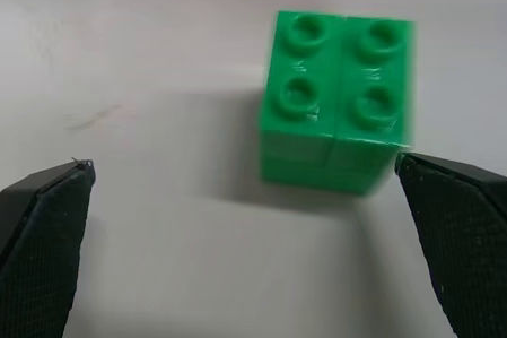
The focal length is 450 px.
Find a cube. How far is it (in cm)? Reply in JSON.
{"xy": [338, 97], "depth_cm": 10.2}
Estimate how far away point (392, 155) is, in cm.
10.0
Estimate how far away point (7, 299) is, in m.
0.061
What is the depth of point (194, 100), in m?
0.141
